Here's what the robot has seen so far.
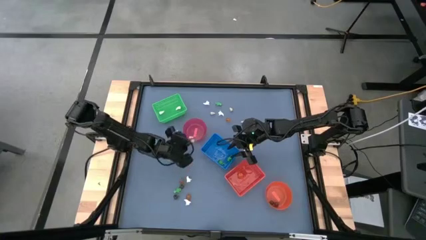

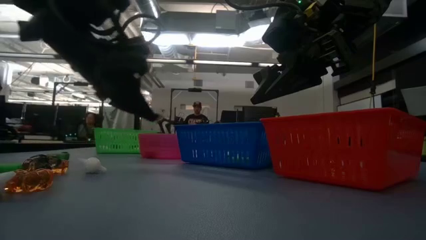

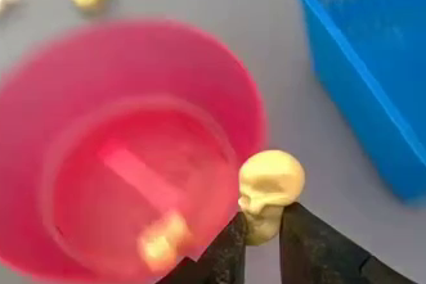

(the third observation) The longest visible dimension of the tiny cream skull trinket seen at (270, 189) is 2 cm.
